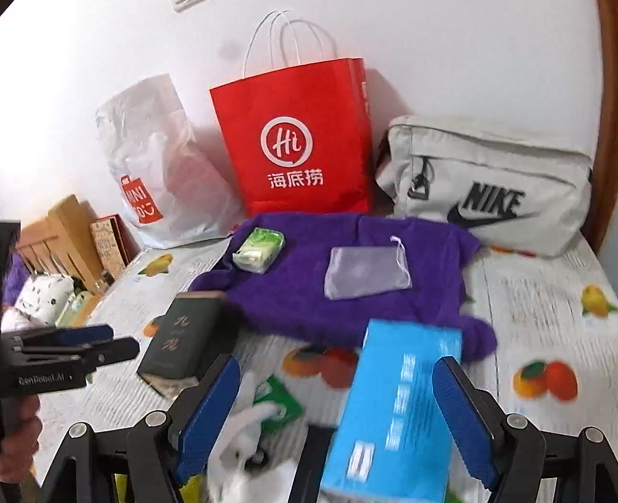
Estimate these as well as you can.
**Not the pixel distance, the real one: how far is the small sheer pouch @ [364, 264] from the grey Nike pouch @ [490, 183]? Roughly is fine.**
Estimated: 0.21 m.

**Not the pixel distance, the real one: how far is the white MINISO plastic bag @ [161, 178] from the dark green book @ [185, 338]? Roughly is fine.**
Estimated: 0.29 m.

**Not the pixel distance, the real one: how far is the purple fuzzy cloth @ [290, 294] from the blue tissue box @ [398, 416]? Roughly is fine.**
Estimated: 0.23 m.

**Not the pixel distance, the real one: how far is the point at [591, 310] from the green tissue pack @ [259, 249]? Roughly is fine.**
Estimated: 0.49 m.

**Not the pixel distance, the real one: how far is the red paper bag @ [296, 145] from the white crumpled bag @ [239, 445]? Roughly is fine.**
Estimated: 0.40 m.

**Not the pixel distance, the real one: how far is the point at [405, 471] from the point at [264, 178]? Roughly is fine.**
Estimated: 0.46 m.

